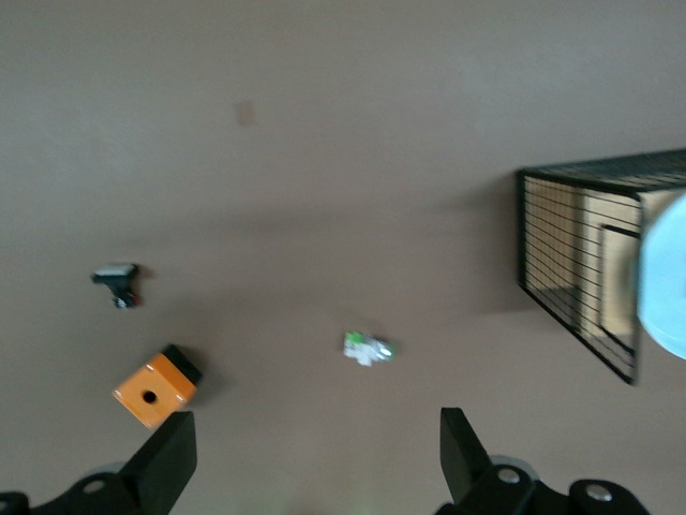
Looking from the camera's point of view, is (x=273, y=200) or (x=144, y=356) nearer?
(x=273, y=200)

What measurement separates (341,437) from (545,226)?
43.0cm

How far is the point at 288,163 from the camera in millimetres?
535

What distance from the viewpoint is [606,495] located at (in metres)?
0.093

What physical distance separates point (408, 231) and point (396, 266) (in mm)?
52

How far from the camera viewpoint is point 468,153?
1.713ft

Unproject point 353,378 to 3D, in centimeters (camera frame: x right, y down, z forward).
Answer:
(1.0, 17.2, 61.8)

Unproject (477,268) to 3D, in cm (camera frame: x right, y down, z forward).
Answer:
(17.8, 0.9, 56.3)

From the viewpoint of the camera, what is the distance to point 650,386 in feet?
1.969

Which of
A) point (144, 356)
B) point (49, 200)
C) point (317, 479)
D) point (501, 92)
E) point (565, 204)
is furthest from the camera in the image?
point (317, 479)

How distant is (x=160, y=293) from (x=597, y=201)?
1.796ft

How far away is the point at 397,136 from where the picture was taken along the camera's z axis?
1.707ft

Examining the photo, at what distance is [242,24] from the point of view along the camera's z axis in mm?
491

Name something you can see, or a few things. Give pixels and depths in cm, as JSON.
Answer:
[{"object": "orange box", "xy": [157, 390], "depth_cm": 56.3}]

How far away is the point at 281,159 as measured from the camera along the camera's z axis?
0.534 meters

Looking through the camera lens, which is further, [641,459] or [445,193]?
[641,459]

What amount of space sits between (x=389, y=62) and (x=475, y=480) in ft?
1.600

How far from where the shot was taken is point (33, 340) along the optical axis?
62.3 centimetres
